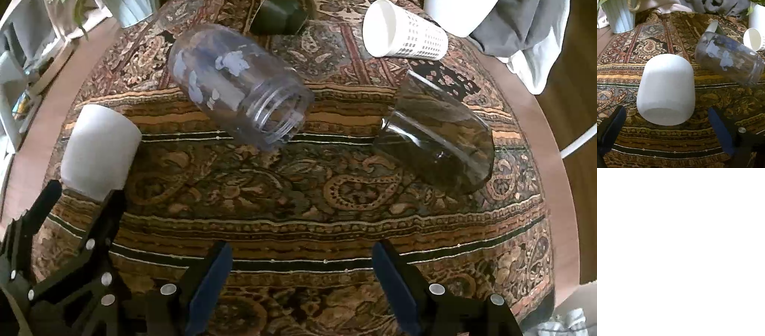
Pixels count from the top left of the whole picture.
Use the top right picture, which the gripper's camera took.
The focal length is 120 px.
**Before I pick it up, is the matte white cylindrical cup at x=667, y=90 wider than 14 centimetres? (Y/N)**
N

